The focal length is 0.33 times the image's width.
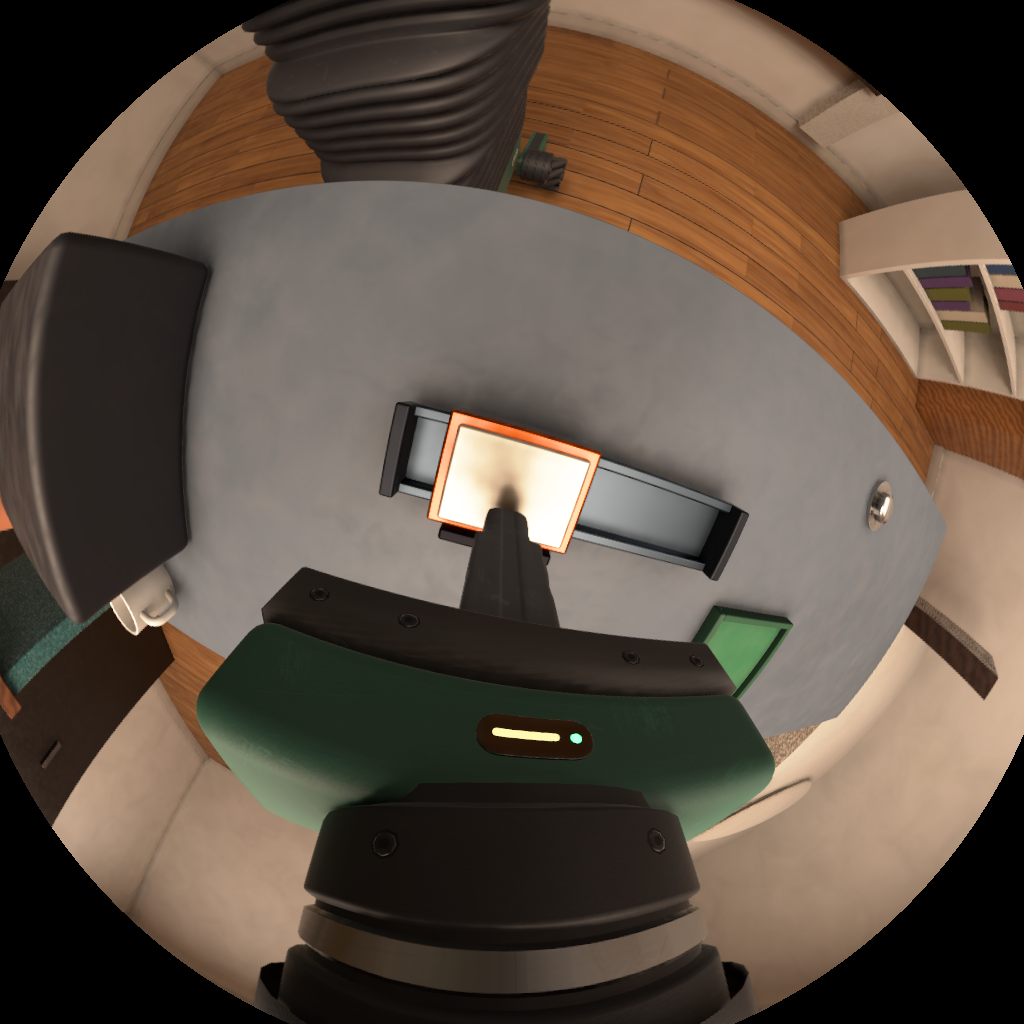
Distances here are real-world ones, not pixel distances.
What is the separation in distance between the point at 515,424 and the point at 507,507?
0.160 feet

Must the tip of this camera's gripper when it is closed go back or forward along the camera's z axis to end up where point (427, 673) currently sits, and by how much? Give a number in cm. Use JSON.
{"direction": "back", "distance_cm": 13.2}

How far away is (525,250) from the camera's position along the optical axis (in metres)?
0.185

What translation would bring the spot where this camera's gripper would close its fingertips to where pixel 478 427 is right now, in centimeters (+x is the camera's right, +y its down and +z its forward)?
(-1.3, -5.6, -0.8)

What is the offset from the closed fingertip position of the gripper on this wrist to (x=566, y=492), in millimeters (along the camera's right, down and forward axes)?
(36, -21, 2)

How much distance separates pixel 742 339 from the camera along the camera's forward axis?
0.667ft

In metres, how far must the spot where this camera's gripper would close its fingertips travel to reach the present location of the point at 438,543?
0.089

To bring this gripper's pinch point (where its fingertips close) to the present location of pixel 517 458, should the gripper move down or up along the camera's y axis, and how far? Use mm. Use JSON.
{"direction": "up", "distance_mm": 39}

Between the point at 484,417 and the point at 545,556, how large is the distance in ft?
0.294

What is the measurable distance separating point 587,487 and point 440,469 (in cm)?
8.6

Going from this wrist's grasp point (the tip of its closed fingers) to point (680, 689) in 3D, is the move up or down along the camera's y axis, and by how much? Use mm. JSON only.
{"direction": "down", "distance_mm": 30}

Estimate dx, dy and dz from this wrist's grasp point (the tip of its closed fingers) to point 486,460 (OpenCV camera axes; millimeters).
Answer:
(-9, -38, -5)

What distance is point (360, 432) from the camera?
226mm

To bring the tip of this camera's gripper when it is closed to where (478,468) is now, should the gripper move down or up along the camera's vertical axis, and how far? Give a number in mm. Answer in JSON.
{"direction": "up", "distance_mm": 34}

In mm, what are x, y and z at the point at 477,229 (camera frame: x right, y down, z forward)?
(-24, -199, 178)

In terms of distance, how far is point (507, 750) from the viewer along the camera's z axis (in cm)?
4.1

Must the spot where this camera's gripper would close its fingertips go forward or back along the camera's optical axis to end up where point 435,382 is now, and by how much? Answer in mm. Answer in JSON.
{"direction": "forward", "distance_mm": 31}

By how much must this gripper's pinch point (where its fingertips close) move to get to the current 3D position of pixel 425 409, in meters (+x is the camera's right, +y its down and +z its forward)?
(-0.049, -0.074, 0.012)

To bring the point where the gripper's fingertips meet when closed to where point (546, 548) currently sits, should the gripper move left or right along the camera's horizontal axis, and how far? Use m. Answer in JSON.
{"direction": "right", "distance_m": 0.026}

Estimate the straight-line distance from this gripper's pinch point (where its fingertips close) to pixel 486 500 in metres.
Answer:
0.019
